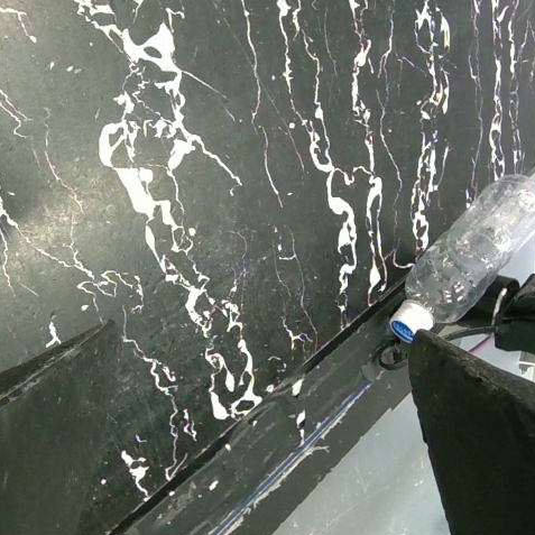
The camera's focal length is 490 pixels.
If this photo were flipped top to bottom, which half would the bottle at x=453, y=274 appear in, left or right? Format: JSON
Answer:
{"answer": "right"}
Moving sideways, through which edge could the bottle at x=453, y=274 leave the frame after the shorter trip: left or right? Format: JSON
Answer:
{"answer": "right"}
